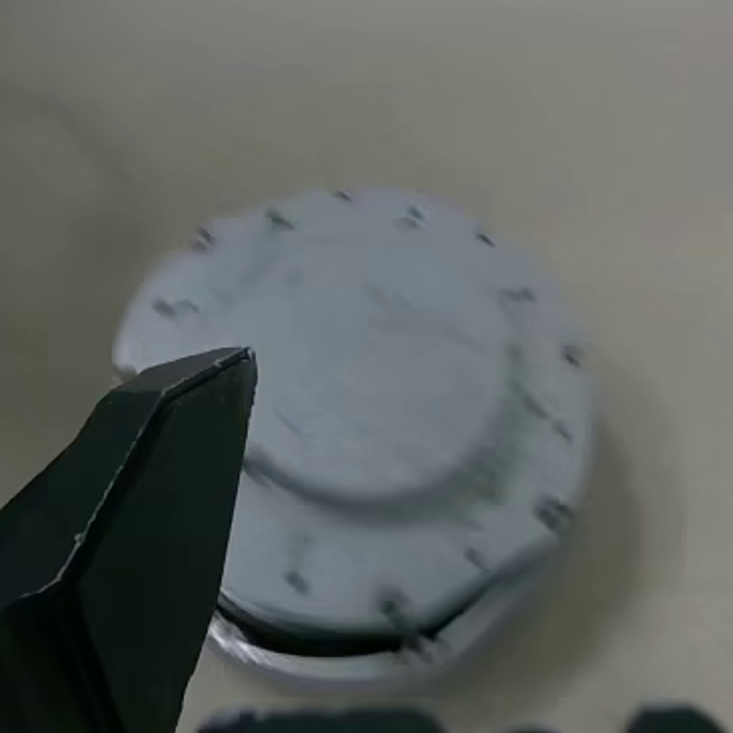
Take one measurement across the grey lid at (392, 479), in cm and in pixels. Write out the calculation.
Actual span ~ 9.9 cm
Edge pixels: (295, 196), (455, 663)
Span in the image = sqrt((455 - 295)**2 + (663 - 196)**2) = 494 px
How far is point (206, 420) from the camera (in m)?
0.085
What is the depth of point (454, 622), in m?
0.132
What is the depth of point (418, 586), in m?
0.129
